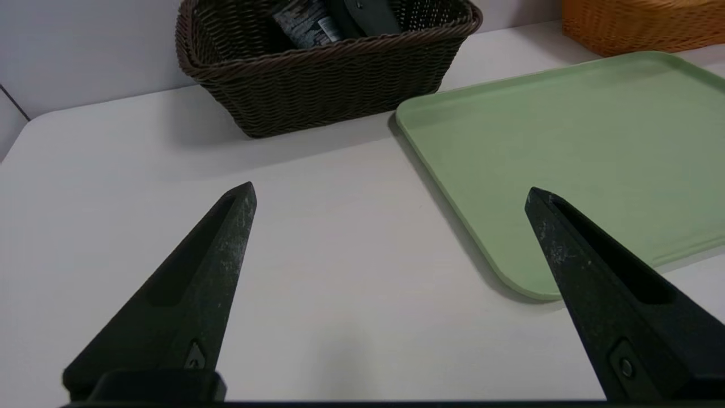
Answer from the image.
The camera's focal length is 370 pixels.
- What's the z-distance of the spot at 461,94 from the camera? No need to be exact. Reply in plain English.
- The camera is separated from the spot at 461,94 by 43 centimeters.
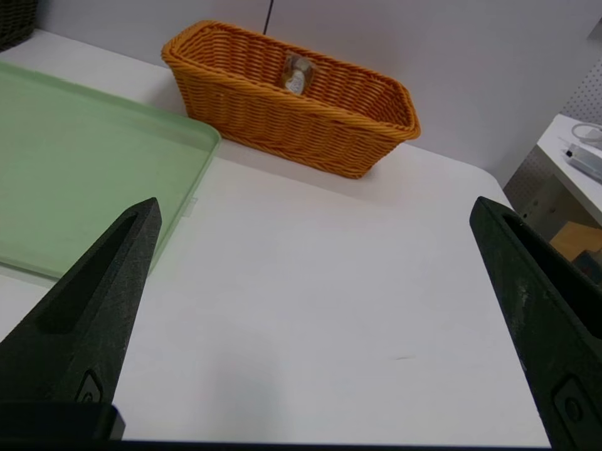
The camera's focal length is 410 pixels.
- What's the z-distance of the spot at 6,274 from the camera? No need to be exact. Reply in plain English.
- The camera is separated from the spot at 6,274 by 26 centimeters.
